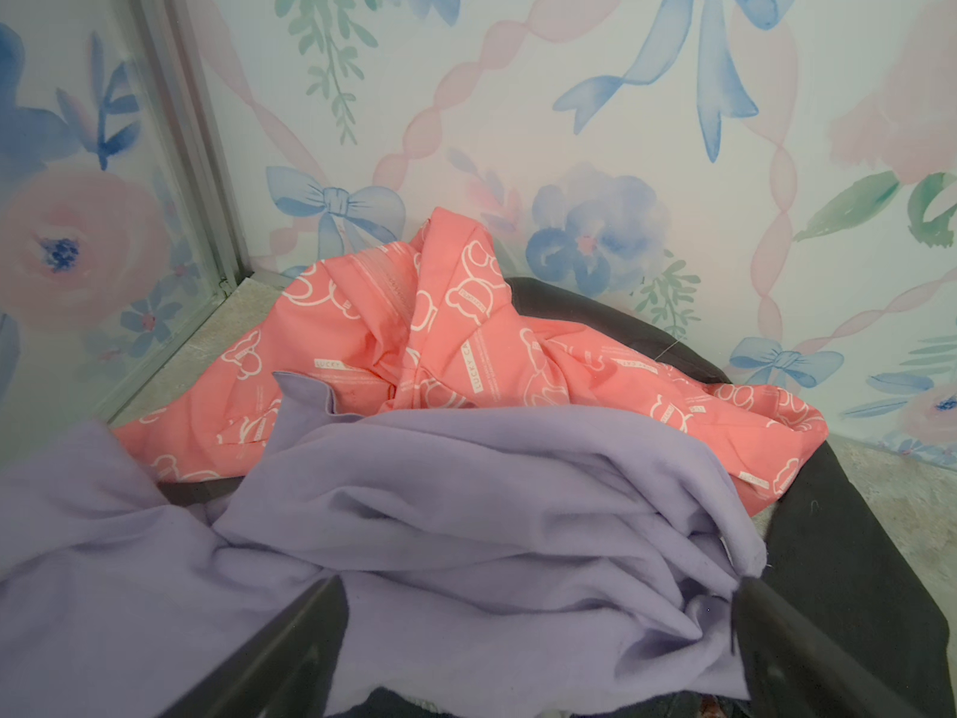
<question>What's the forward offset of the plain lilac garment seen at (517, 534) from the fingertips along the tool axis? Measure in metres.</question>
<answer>0.072 metres.</answer>
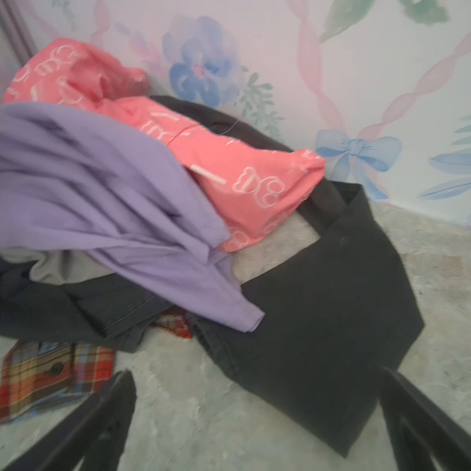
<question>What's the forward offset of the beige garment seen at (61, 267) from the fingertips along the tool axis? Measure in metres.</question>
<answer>0.195 metres.</answer>
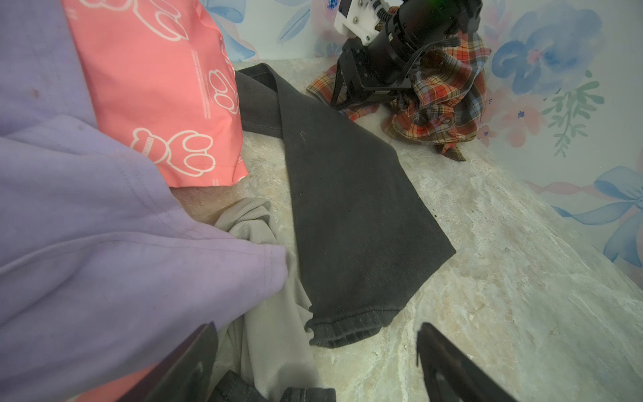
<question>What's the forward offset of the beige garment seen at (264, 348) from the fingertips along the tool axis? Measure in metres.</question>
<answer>0.053 metres.</answer>
